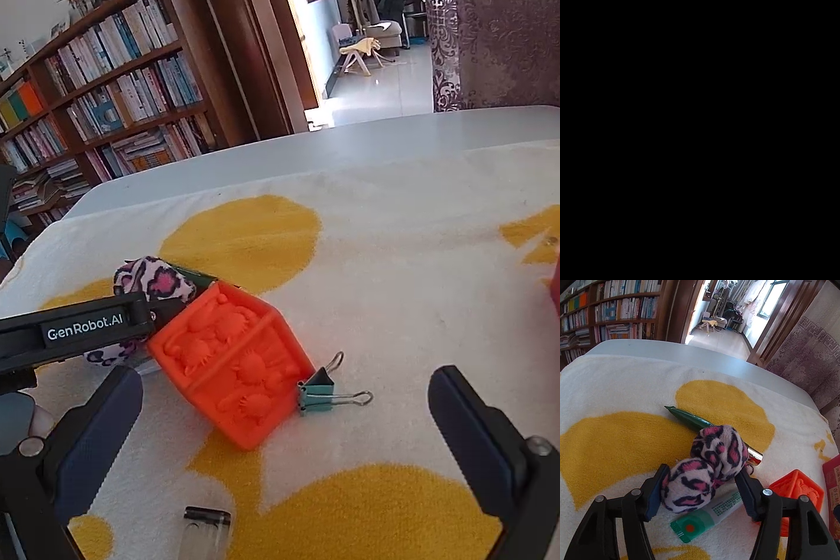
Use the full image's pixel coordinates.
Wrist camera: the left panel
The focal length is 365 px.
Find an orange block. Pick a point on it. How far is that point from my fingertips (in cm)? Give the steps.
Where the fingertips would meet: at (287, 368), depth ≈ 12.9 cm
Orange block: at (232, 361), depth ≈ 14.6 cm
Forward = object depth - fingertip depth = 14.6 - 12.9 = 1.7 cm
Right of the fingertips ≈ -2.2 cm
Down from the fingertips ≈ 0.2 cm
Total distance = sqrt(forward^2 + right^2 + down^2) = sqrt(1.7^2 + (-2.2)^2 + 0.2^2) = 2.8 cm
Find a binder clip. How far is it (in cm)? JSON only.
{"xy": [320, 392], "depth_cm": 16.1}
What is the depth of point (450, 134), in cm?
35.5
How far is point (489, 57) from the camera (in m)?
0.350
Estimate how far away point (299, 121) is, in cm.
149.8
